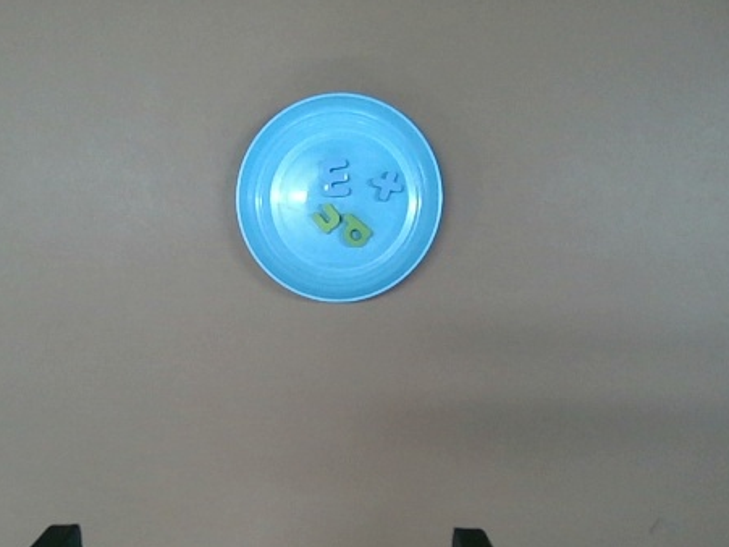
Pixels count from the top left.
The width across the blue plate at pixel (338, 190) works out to 198 mm.
